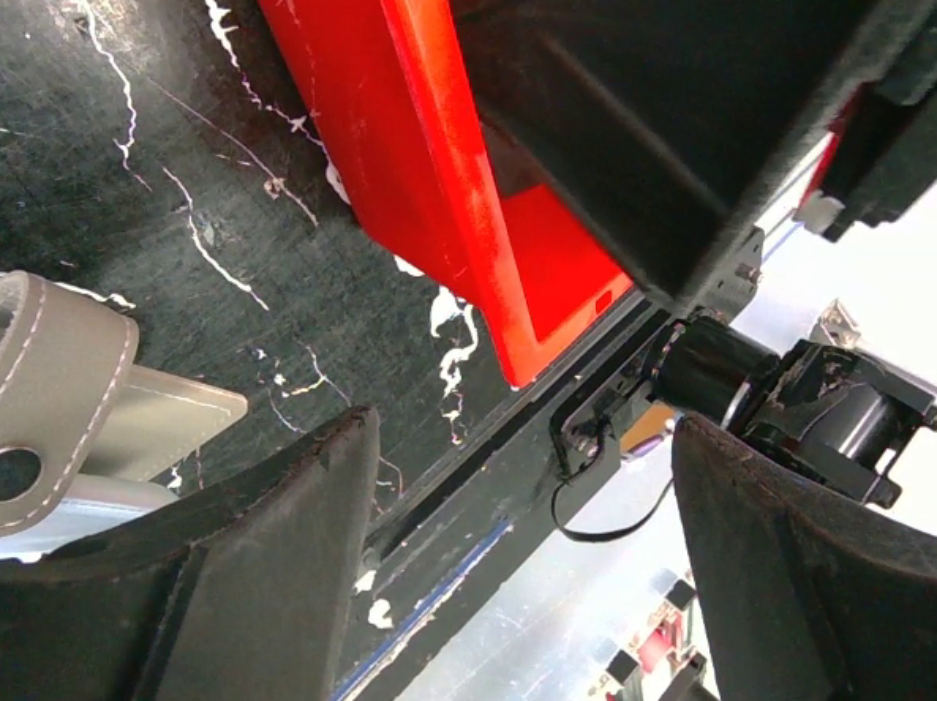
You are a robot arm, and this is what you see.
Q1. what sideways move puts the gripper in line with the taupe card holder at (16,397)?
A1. Left by 8.0 centimetres.

